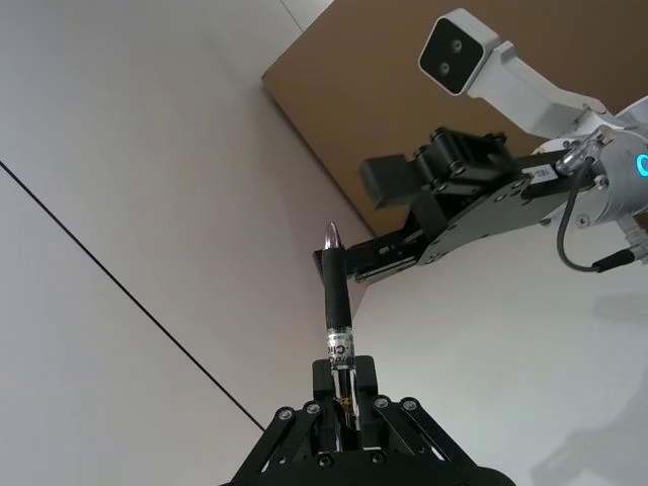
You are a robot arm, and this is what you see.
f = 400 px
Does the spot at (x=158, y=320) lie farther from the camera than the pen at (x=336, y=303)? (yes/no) yes
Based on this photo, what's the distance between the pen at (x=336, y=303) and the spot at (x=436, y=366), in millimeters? about 418mm
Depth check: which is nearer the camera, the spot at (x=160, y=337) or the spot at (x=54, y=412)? the spot at (x=54, y=412)
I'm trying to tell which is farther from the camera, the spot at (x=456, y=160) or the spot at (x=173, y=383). the spot at (x=173, y=383)
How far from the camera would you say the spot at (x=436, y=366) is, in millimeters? about 541mm
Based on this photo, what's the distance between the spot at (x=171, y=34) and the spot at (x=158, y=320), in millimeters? about 522mm
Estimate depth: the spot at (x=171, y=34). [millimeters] about 721mm
